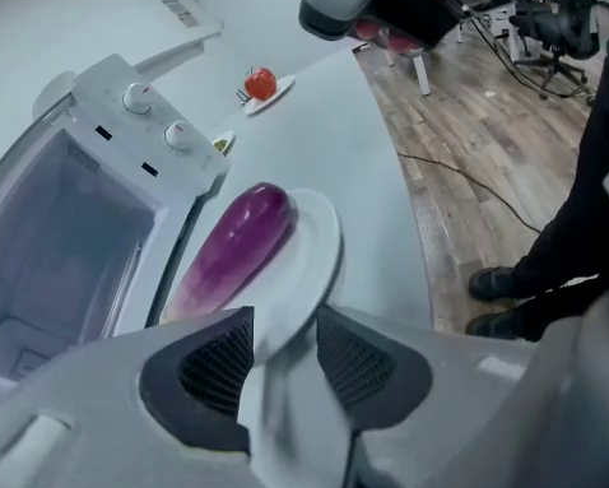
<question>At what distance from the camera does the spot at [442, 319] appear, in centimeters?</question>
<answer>61</answer>
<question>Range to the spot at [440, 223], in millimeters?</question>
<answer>733</answer>
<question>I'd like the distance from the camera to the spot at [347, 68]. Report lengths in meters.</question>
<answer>0.27</answer>
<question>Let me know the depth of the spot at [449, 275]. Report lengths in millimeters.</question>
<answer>649</answer>
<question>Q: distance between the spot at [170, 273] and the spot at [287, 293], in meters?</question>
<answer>0.21</answer>
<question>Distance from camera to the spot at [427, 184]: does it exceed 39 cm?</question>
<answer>yep</answer>
